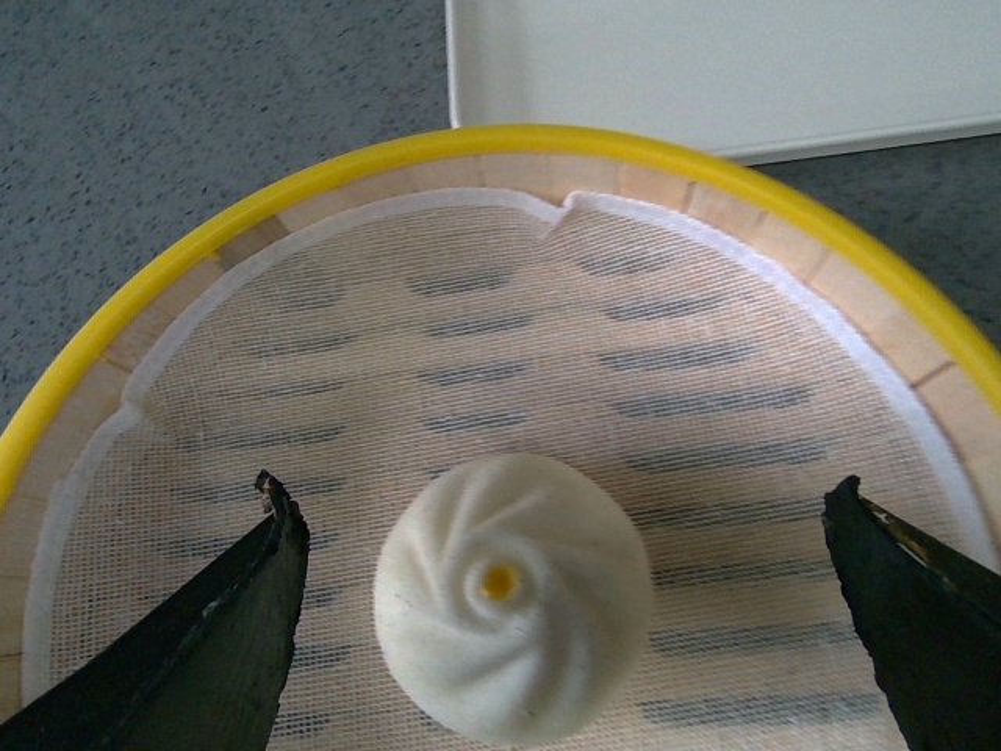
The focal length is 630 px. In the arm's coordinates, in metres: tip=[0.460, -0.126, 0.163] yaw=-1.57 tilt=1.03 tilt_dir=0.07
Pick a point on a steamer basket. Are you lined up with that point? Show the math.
Steamer basket: at (724, 501)
Going straight down, the gripper lands at: (555, 542)
Error right in the picture ≈ 0.040 m
Error up in the picture ≈ 0.017 m
Picture right, in the arm's axes = (cos(yaw), sin(yaw)) = (cos(-1.57), sin(-1.57)) = (0.001, -1.000)
Picture up, in the arm's axes = (-sin(yaw), cos(yaw)) = (1.000, 0.001)
Move = error right × picture right + error up × picture up = 0.040 × (0.001, -1.000) + 0.017 × (1.000, 0.001) = (0.017, -0.040) m
New position = tip + move = (0.460, -0.126) + (0.017, -0.040) = (0.477, -0.166) m
Distance to move = √(0.017² + (-0.040)²) = 0.043 m
Lined up (within 0.02 m)? 0.043 ≥ 0.02, so no
